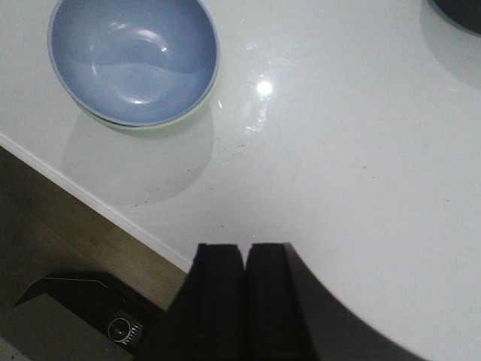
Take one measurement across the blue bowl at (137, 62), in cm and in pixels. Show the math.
True span ≈ 13.1 cm
Edge pixels: (52, 63), (217, 63)
Span in the image = 217 - 52 = 165 px
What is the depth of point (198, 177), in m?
0.350
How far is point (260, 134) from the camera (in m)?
0.367
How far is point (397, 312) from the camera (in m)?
0.314
